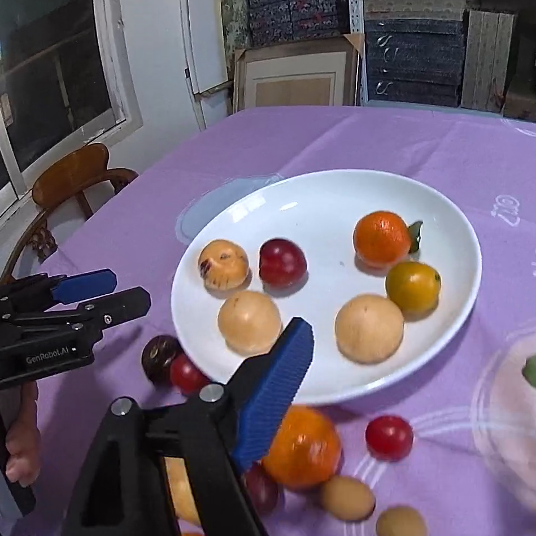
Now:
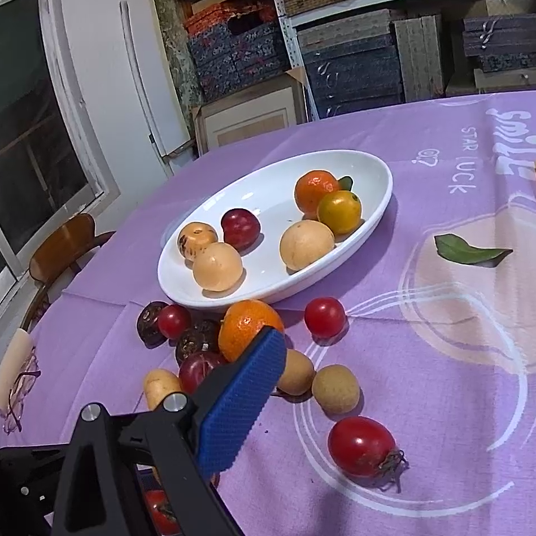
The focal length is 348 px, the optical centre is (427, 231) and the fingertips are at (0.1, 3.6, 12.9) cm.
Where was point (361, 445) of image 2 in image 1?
out of view
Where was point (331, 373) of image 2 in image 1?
[401, 518]
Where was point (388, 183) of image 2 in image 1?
[478, 265]
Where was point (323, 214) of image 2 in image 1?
[394, 289]
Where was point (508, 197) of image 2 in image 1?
out of view
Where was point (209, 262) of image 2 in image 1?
[241, 319]
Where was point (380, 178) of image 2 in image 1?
[468, 253]
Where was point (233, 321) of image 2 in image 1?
[286, 440]
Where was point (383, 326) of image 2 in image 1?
[453, 454]
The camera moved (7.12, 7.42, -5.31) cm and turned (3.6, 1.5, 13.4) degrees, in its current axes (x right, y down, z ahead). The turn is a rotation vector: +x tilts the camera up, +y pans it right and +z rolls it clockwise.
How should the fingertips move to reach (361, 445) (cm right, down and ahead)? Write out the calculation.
Same point in image 1: out of view, so can't triangulate
Depth by eye: about 13.1 cm
Right of the camera: about -2.9 cm
Down from the camera: about 9.4 cm
From the fingertips = (right, down, depth) - fingertips = (-2.9, 9.4, 13.1) - (0.1, 3.6, 12.9) = (-3.0, 5.8, 0.2) cm
Is that point where the fingertips would close? no
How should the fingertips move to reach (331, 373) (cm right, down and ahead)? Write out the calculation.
Same point in image 1: (401, 518)
Lens distortion: too large to triangulate
Depth by eye: about 17.1 cm
Right of the camera: about -5.2 cm
Down from the camera: about 7.6 cm
From the fingertips = (right, down, depth) - fingertips = (-5.2, 7.6, 17.1) - (0.1, 3.6, 12.9) = (-5.3, 4.0, 4.2) cm
Is that point where the fingertips would close? no
